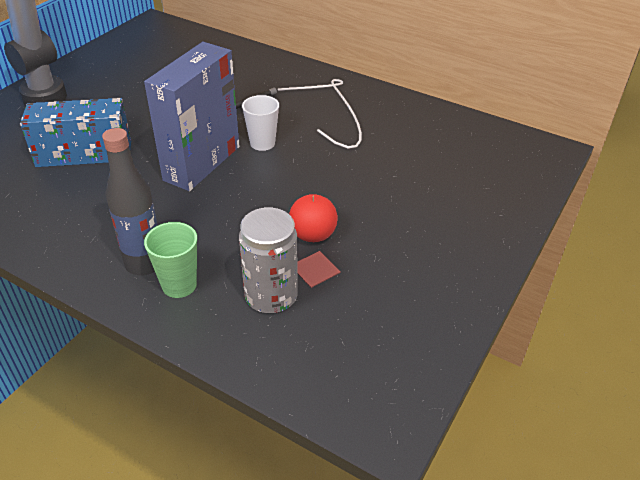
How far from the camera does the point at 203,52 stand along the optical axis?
1.09m

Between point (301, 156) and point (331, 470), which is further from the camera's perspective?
point (331, 470)

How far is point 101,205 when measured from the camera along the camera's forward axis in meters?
1.11

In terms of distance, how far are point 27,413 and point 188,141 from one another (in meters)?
1.00

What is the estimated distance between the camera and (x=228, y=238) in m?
1.06

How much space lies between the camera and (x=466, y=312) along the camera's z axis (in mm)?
953

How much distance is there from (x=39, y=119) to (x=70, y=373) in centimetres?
88.2

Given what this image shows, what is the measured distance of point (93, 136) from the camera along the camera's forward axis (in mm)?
1154

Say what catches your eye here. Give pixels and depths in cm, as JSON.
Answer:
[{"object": "box", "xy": [71, 130], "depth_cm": 114.0}]

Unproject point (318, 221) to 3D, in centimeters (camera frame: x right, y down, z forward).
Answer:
(-0.2, -2.8, 100.5)

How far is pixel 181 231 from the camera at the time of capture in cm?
94.9

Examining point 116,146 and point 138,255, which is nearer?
point 116,146

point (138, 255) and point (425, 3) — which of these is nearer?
point (138, 255)

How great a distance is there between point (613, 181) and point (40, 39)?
6.476 ft

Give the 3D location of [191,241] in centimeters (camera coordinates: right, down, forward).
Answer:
(-18.2, 0.2, 94.8)

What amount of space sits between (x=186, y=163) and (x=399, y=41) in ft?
1.90

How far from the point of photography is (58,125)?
113.0cm

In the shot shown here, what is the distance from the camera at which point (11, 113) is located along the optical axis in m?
1.30
